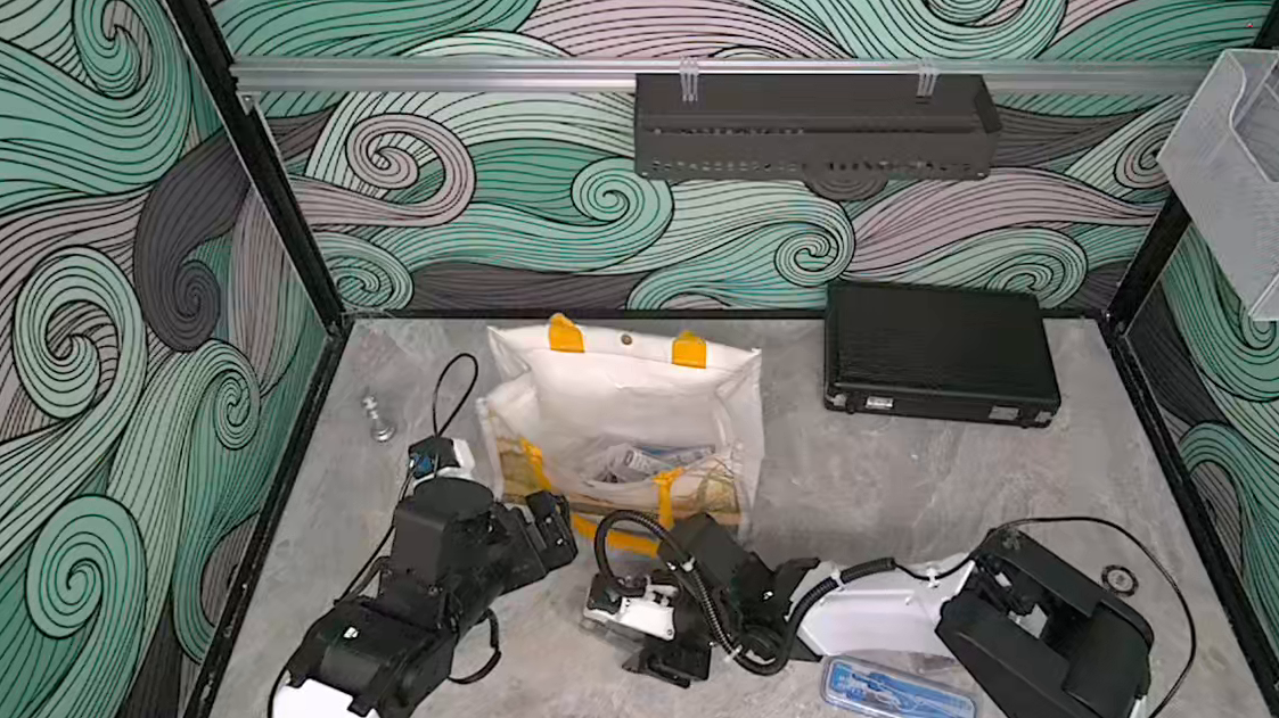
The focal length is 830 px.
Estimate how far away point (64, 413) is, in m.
0.748
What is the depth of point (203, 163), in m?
0.960
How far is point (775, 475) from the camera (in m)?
1.054
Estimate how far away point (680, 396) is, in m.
0.953
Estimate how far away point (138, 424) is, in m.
0.849
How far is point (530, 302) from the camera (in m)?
1.248
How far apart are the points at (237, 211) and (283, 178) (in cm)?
8.4
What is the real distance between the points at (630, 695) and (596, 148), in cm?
67.1
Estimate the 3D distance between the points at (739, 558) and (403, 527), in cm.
30.8
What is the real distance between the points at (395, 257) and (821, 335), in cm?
63.2
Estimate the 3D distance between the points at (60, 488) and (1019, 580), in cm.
81.3
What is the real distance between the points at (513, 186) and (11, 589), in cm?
69.3
